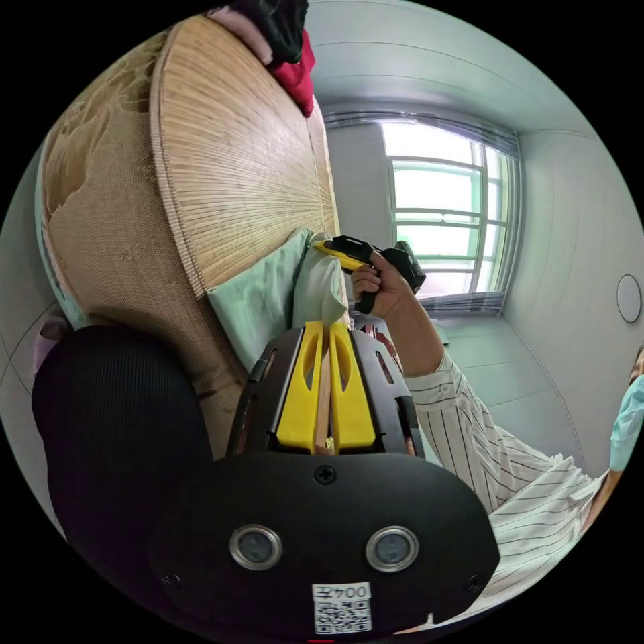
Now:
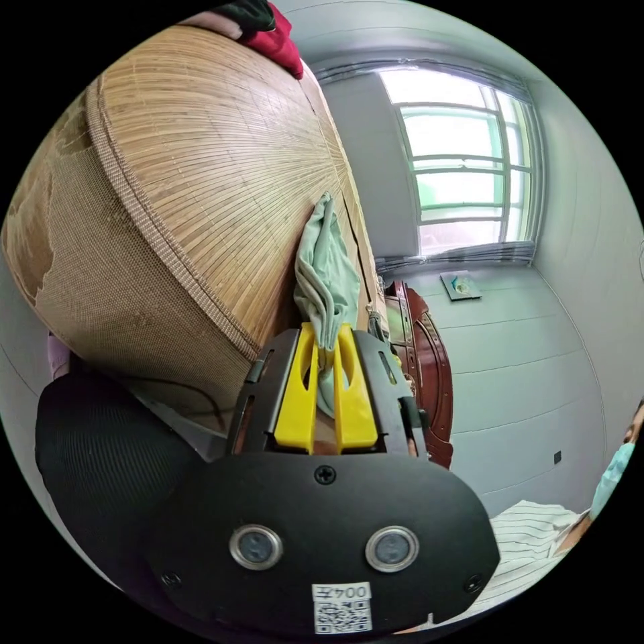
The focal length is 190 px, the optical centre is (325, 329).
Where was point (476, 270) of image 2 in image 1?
[445, 319]
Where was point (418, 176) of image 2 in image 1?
[398, 227]
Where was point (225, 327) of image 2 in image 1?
[193, 282]
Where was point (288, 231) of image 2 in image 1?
[266, 237]
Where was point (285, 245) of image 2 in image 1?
[261, 247]
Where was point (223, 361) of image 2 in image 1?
[181, 317]
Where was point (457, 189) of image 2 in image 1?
[433, 242]
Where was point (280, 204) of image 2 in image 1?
[264, 214]
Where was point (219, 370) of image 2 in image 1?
[175, 328]
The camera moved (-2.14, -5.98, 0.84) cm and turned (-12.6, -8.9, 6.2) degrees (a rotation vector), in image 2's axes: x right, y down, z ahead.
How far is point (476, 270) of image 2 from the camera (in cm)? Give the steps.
In image 1: (445, 319)
Lens distortion: too large to triangulate
Estimated depth: about 246.0 cm
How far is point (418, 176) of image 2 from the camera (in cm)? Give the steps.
In image 1: (398, 227)
Lens distortion: too large to triangulate
Estimated depth: about 186.3 cm
